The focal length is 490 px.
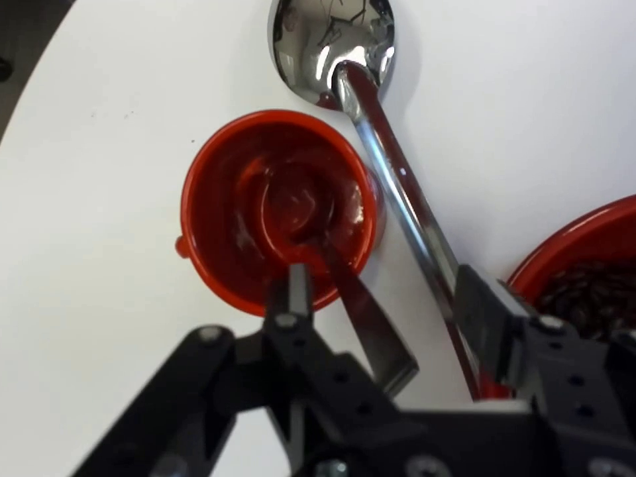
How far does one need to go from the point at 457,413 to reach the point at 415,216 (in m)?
0.175

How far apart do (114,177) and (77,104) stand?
61mm

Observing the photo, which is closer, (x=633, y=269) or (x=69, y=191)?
(x=633, y=269)

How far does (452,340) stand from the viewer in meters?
0.261

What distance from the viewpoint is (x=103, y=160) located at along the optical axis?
33.6cm

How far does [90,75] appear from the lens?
0.335 m

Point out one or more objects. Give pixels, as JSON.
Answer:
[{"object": "small spoon", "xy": [357, 295]}]

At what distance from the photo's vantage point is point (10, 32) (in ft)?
3.911

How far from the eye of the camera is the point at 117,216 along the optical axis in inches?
13.19

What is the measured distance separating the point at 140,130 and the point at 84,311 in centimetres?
13.9

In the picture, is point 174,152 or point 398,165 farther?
point 174,152

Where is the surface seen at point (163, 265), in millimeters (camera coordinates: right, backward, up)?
(-106, -327, -19)

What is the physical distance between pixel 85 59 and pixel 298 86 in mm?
169

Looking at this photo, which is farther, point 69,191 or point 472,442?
point 69,191

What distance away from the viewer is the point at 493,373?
0.463 feet

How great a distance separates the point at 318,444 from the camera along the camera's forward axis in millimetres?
105

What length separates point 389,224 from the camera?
0.279 metres

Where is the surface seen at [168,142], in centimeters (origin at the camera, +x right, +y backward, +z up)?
(-10.0, -31.9, 6.4)
